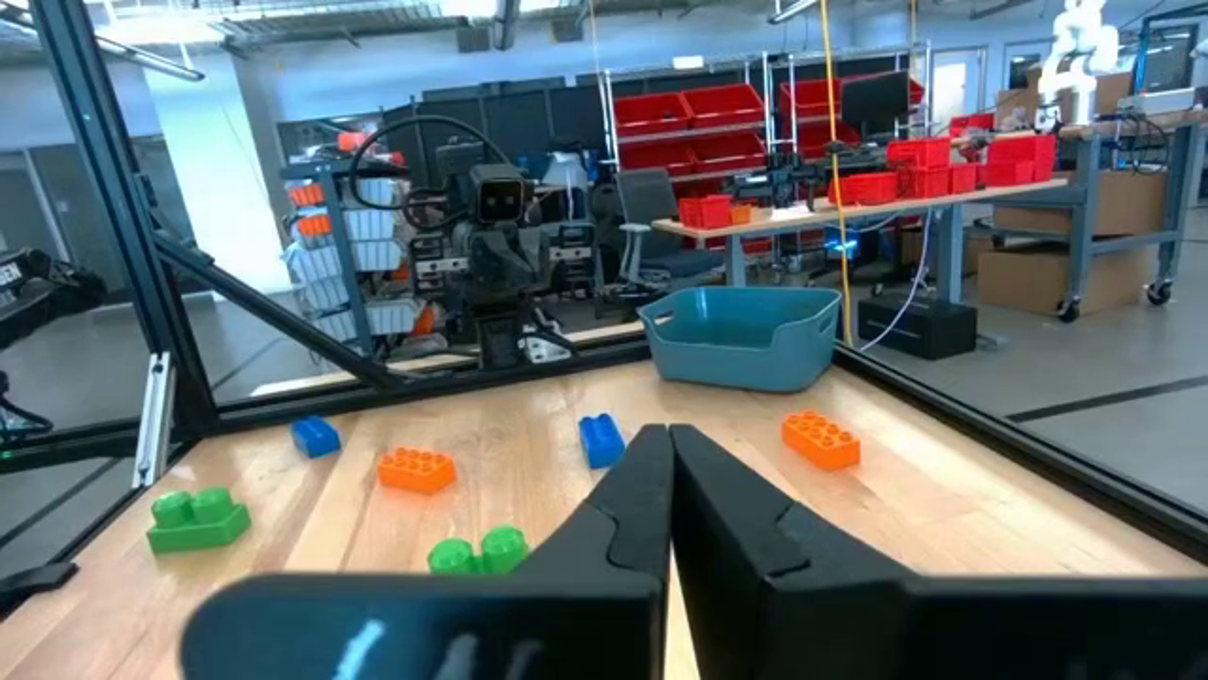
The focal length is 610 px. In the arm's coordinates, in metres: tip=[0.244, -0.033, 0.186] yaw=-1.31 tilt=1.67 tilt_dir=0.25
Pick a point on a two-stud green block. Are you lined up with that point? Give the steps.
Two-stud green block: at (504, 548)
Where the gripper would land if lowered vertically: below the picture
Gap right in the picture ≈ -0.093 m
Gap up in the picture ≈ 0.218 m
Picture right, in the arm's axes = (cos(yaw), sin(yaw)) = (cos(-1.31), sin(-1.31)) = (0.258, -0.966)
Picture up, in the arm's axes = (-sin(yaw), cos(yaw)) = (0.966, 0.258)
Move = gap right · picture right + gap up · picture up = -0.093 · (0.258, -0.966) + 0.218 · (0.966, 0.258) = (0.187, 0.146) m
Goal = tip + move = (0.244, -0.033) + (0.187, 0.146) = (0.431, 0.113) m
Distance to move = √(0.187² + 0.146²) = 0.237 m
Lined up (within 0.02 m)? 0.237 ≥ 0.02, so no
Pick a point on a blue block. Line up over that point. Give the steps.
Blue block: at (601, 441)
Where the gripper would land if lowered vertically: below the picture
Gap right in the picture ≈ -0.038 m
Gap up in the picture ≈ 0.379 m
Picture right, in the arm's axes = (cos(yaw), sin(yaw)) = (cos(-1.31), sin(-1.31)) = (0.258, -0.966)
Picture up, in the arm's axes = (-sin(yaw), cos(yaw)) = (0.966, 0.258)
Move = gap right · picture right + gap up · picture up = -0.038 · (0.258, -0.966) + 0.379 · (0.966, 0.258) = (0.356, 0.134) m
Goal = tip + move = (0.244, -0.033) + (0.356, 0.134) = (0.600, 0.101) m
Distance to move = √(0.356² + 0.134²) = 0.380 m
Lined up before moving (within 0.02 m)? 0.380 ≥ 0.02, so no
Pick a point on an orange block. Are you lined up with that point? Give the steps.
Orange block: at (820, 441)
Where the gripper would land if lowered vertically: below the picture
Gap right in the picture ≈ 0.135 m
Gap up in the picture ≈ 0.342 m
Picture right, in the arm's axes = (cos(yaw), sin(yaw)) = (cos(-1.31), sin(-1.31)) = (0.258, -0.966)
Picture up, in the arm's axes = (-sin(yaw), cos(yaw)) = (0.966, 0.258)
Move = gap right · picture right + gap up · picture up = 0.135 · (0.258, -0.966) + 0.342 · (0.966, 0.258) = (0.365, -0.042) m
Goal = tip + move = (0.244, -0.033) + (0.365, -0.042) = (0.609, -0.075) m
Distance to move = √(0.365² + (-0.042)²) = 0.367 m
Lined up (within 0.02 m)? 0.367 ≥ 0.02, so no
